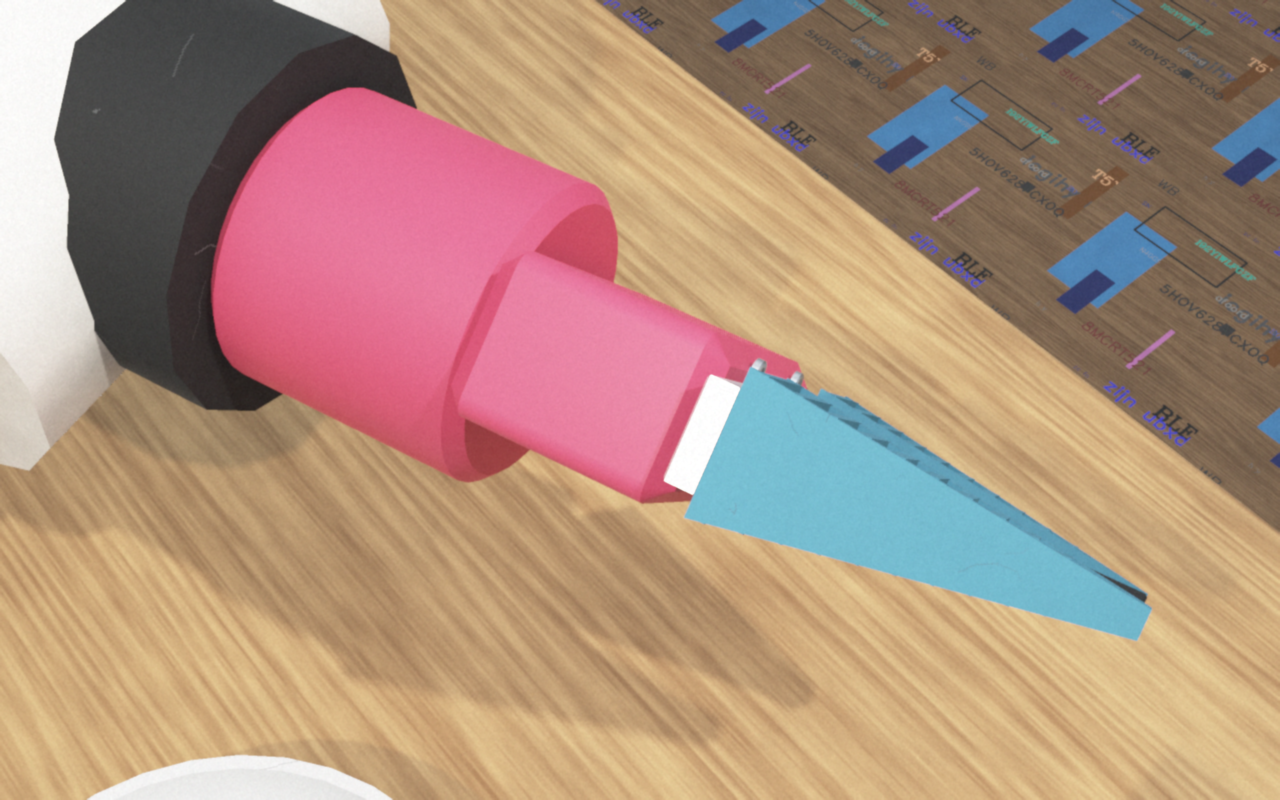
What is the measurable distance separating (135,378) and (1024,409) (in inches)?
9.93

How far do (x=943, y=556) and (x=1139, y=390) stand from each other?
1402mm

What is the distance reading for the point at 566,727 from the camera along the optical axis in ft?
1.282

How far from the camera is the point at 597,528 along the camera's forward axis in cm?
42.4

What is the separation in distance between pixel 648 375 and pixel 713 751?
0.516 feet

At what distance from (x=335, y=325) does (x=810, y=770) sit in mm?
170

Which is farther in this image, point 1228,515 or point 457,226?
point 1228,515

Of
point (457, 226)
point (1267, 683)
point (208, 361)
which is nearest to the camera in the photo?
point (457, 226)

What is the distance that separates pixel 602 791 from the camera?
1.249 feet

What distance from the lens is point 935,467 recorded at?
0.295 m

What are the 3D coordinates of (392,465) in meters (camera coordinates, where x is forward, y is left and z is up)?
(0.439, 0.068, -0.018)

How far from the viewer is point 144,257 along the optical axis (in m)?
0.285

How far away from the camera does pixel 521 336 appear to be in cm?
26.3

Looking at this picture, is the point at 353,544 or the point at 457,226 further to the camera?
the point at 353,544

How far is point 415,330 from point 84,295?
68 millimetres

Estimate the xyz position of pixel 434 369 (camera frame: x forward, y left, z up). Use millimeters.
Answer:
(277, 36, 5)

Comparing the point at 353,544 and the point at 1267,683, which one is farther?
the point at 353,544

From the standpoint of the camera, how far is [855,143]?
5.890ft

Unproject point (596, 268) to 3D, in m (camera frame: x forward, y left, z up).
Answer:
(0.311, 0.008, 0.026)

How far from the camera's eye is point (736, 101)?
1.843 meters

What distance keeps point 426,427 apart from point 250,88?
68mm

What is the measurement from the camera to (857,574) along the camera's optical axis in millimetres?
413

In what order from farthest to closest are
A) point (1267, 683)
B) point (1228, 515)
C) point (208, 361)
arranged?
point (1228, 515) > point (1267, 683) > point (208, 361)
